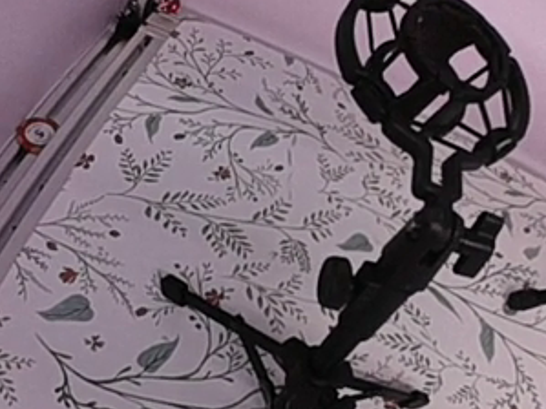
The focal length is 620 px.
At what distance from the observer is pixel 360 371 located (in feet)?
1.332

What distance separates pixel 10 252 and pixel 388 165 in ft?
1.100

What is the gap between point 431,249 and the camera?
226mm

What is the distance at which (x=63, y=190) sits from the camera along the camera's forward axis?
0.419 metres

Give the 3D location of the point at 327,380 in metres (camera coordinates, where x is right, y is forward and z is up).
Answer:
(0.027, 0.302, -0.088)

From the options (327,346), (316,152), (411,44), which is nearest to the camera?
(411,44)

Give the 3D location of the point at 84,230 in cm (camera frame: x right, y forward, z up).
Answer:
(-12.6, 40.4, -1.7)

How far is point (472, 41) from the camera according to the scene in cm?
26.7

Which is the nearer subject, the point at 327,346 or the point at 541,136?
the point at 327,346

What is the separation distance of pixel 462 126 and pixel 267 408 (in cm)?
19.7

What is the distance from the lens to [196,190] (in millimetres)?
461

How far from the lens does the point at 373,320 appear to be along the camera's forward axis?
0.262 metres

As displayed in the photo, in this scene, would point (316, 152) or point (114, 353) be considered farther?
point (316, 152)

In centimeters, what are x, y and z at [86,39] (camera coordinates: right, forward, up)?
(-17.8, 56.4, 15.8)

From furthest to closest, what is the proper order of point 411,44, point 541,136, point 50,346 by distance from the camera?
point 541,136, point 50,346, point 411,44

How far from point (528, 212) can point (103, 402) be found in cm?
45.4

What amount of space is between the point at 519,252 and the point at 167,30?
1.307 feet

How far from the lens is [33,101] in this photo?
0.505 m

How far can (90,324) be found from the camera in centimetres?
36.2

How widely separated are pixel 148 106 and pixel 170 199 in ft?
0.324

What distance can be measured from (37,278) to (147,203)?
0.328ft

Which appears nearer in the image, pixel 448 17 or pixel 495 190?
pixel 448 17

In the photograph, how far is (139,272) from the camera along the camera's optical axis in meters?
0.398
